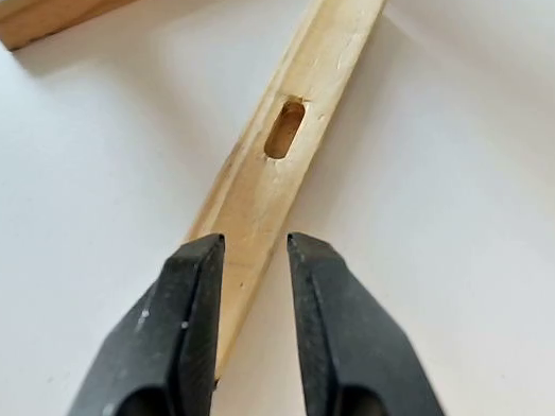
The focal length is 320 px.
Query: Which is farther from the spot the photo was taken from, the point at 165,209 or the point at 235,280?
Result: My answer is the point at 165,209.
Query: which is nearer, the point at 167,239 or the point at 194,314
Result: The point at 194,314 is in front.
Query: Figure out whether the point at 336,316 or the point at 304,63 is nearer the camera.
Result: The point at 336,316 is the nearer one.
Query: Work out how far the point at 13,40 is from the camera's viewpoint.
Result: 0.147 m from the camera.
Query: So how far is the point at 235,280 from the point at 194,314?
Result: The distance is about 0.052 m.
